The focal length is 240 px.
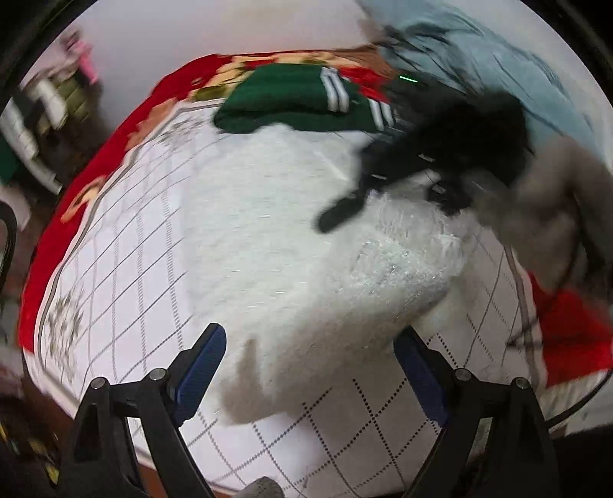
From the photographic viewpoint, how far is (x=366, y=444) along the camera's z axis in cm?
16.9

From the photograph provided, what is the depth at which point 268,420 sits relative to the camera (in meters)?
0.18

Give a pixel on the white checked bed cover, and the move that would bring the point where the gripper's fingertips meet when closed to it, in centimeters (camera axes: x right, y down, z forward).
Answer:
[126, 237], offset (-30.1, -7.1, 17.4)

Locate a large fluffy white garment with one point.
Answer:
(299, 248)

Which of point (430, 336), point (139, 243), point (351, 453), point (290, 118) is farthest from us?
point (290, 118)

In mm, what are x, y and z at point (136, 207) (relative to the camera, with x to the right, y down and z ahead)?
(-315, -97, 343)

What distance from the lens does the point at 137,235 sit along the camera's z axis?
304 millimetres

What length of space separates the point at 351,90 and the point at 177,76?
2.924ft

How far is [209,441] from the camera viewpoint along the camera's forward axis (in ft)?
0.57

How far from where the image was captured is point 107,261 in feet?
0.93

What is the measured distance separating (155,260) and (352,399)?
298mm

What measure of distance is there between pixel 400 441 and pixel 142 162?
0.68 metres

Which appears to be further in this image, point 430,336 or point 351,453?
point 430,336

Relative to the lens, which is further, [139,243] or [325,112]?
[325,112]

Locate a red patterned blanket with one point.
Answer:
(566, 330)

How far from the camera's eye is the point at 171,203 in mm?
330

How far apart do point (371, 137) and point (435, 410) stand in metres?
0.44

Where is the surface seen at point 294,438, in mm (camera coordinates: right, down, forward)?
(-12, 170, 176)

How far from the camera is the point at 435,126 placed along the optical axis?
8.0 centimetres

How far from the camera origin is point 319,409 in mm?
189
